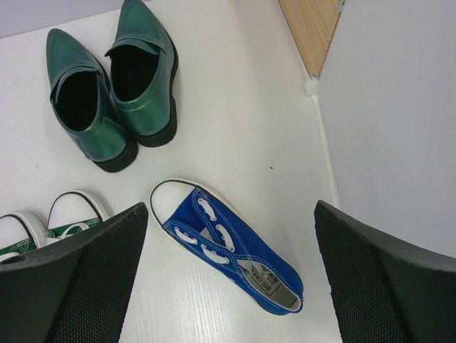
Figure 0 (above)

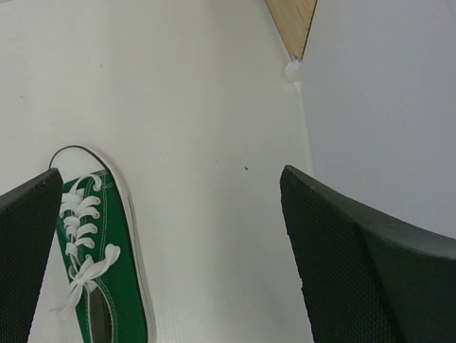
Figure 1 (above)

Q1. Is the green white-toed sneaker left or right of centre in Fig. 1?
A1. left

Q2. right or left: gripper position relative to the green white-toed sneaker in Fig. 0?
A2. right

